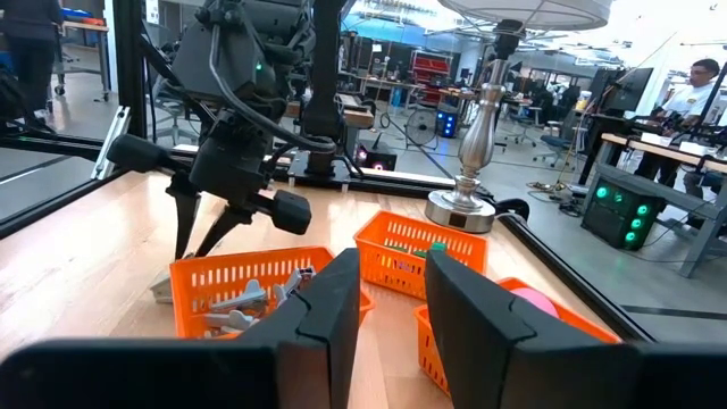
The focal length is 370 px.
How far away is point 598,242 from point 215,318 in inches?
133.27

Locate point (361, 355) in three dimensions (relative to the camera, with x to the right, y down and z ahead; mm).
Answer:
(-1, 136, 331)

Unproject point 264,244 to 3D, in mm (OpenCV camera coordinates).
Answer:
(-132, 55, 492)

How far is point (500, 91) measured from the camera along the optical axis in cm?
61.5

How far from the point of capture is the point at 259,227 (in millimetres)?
537

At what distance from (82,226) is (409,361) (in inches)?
17.04

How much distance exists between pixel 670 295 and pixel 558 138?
235.4 cm

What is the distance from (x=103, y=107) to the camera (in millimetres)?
3781

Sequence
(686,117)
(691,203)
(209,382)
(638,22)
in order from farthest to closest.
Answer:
(638,22), (686,117), (691,203), (209,382)

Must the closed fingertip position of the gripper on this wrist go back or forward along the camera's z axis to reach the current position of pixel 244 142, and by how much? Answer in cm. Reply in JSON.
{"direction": "forward", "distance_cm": 19.7}

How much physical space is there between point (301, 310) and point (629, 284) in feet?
9.682

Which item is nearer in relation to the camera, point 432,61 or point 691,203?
point 691,203

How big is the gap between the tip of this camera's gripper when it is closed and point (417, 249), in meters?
0.407

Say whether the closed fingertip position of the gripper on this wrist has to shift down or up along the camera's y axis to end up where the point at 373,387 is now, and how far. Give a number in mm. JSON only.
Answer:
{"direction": "down", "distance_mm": 131}

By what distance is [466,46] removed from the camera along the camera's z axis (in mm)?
4195

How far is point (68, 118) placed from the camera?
3184mm

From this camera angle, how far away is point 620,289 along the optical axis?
2.314 meters

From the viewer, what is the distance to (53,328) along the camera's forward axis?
11.90 inches

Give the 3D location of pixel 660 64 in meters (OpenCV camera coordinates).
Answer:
(2.914, -1.361, 3.579)

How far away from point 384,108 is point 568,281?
12.790ft

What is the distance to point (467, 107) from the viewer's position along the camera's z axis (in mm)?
4353

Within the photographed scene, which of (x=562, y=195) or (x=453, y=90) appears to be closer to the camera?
(x=562, y=195)

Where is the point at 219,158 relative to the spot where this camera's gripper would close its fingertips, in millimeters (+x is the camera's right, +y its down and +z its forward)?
(-125, -54, 185)

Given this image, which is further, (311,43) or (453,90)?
(453,90)

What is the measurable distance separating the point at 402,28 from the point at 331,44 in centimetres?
388.8

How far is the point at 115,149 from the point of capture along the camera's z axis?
306mm

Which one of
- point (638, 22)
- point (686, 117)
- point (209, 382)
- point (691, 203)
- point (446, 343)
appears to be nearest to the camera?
point (209, 382)
